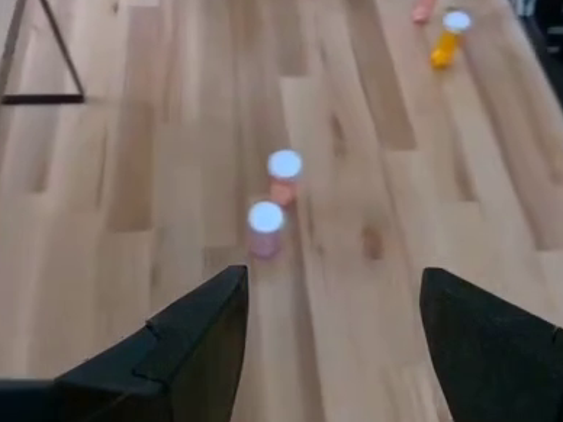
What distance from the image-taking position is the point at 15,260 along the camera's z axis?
397 mm

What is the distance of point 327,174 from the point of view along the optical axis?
457mm

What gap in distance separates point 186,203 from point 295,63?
210mm

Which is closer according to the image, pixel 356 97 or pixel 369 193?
pixel 369 193

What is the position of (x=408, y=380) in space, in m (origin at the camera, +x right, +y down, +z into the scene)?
(0.102, 0.136, 0.371)

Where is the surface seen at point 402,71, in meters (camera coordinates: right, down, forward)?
(0.139, -0.159, 0.530)

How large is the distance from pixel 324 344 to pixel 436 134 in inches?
10.01

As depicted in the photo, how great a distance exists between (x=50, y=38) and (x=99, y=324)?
328 millimetres

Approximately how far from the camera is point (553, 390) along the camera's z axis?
2.35 inches

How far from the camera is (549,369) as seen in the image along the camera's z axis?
61mm

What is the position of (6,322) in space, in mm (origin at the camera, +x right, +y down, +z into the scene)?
(-214, 87, 373)

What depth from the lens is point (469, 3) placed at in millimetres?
596

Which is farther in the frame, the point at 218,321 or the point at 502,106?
the point at 502,106

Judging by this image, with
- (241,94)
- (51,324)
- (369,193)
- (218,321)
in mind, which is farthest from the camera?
(241,94)

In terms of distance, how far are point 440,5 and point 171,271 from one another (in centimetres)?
47.2

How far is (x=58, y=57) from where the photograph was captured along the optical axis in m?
0.504

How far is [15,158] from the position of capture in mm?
443

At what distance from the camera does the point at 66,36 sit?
1.702ft

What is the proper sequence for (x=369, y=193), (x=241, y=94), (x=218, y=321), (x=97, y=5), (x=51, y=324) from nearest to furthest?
(x=218, y=321)
(x=51, y=324)
(x=369, y=193)
(x=241, y=94)
(x=97, y=5)

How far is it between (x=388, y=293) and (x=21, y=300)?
30.1cm

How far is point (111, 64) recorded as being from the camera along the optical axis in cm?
50.4

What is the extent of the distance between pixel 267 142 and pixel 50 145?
20.6 cm

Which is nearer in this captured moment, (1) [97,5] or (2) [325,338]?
(2) [325,338]
